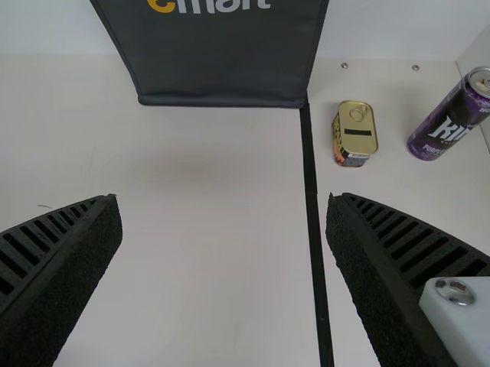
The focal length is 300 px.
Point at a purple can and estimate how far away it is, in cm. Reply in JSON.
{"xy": [451, 118], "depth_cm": 41.2}
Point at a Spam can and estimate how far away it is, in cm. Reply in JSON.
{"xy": [354, 134], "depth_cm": 46.7}
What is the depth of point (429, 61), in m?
0.605
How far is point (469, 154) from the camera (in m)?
0.513
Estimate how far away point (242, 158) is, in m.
0.499
